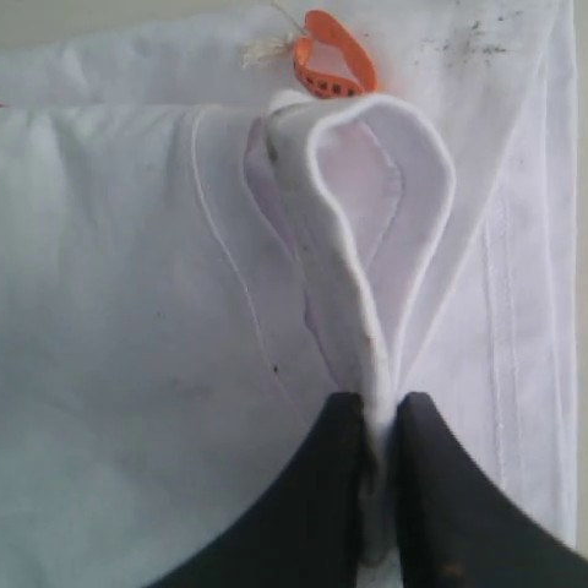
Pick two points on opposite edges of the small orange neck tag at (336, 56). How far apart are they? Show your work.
Actual size ≈ 2.1 cm
Edges: (306, 88), (354, 39)
Size in pixels = √((354 - 306)² + (88 - 39)²) = 69 px
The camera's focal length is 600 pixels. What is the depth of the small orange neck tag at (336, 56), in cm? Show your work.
Distance = focal length × actual size / size in pixels = 600 × 2.1 / 69 = 18.3 cm
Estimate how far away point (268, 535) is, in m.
0.070
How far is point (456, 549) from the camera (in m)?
0.068
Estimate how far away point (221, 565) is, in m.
0.064
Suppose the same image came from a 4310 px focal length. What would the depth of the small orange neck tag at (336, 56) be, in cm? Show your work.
Distance = focal length × actual size / size in pixels = 4310 × 2.1 / 69 = 131.2 cm
